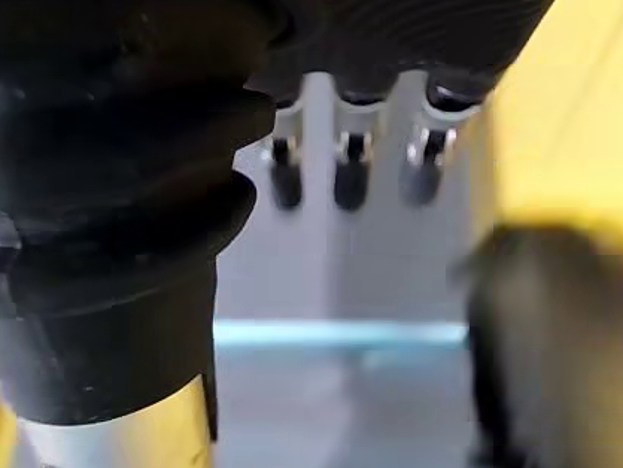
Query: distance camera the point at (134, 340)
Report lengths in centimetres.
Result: Its depth is about 6.0 centimetres.
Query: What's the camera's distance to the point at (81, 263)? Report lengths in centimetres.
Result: 5.2 centimetres from the camera.
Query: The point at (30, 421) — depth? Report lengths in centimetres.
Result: Roughly 6.2 centimetres.
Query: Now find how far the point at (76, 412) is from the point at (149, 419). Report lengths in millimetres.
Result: Roughly 10 millimetres in a straight line.
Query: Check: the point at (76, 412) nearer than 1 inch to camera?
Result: No
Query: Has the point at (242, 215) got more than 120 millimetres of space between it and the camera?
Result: No
